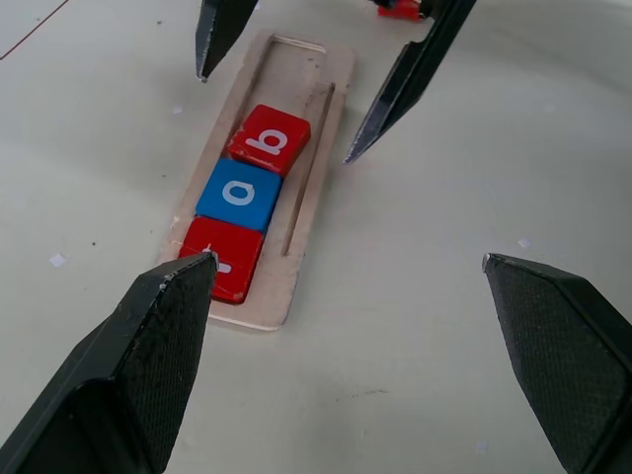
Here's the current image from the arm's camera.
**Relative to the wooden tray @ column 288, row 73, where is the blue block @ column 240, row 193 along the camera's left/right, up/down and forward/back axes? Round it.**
2 centimetres to the left, 7 centimetres down, 5 centimetres back

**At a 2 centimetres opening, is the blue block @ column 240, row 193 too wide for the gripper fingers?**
yes

